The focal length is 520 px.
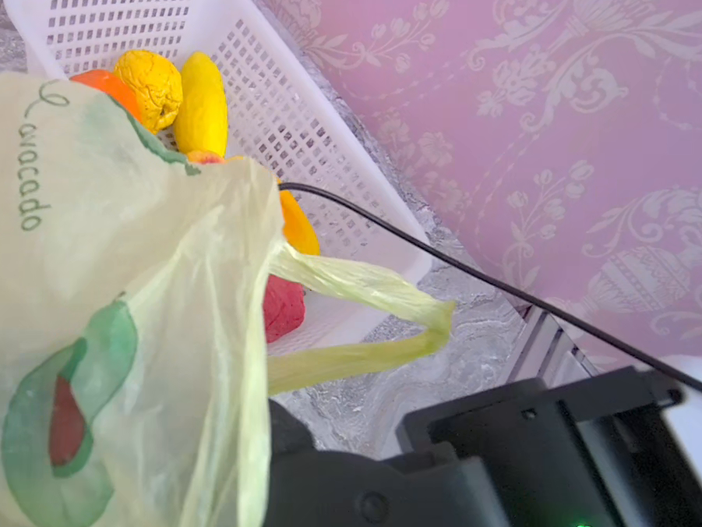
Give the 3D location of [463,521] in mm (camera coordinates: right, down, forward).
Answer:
(22, 53, 126)

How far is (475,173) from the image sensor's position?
82.2 centimetres

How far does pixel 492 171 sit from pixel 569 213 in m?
0.10

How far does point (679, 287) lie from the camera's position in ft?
2.55

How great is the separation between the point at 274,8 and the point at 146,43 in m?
0.40

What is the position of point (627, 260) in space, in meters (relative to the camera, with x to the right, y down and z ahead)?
(0.320, -0.001, 0.789)

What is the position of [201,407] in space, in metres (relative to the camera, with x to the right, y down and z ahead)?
(-0.026, 0.024, 0.089)

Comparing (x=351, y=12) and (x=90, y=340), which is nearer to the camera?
(x=90, y=340)

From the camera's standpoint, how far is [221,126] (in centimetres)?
49.4

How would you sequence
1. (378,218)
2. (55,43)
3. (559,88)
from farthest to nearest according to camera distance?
1. (559,88)
2. (378,218)
3. (55,43)

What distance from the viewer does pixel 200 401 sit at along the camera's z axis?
0.09 m

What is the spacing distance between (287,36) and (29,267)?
752mm

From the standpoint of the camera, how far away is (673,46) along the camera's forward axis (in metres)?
0.69

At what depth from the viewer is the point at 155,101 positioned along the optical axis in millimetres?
450

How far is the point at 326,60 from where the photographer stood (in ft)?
2.77

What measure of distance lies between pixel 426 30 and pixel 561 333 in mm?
426

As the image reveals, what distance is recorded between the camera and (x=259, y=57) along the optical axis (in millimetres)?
536

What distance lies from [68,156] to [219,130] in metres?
0.38

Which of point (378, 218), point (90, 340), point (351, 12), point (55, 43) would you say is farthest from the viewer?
point (351, 12)

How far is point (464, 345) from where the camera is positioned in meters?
0.68

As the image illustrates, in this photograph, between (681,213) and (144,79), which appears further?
(681,213)

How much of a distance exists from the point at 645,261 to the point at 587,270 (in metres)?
0.06

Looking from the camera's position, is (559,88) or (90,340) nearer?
(90,340)
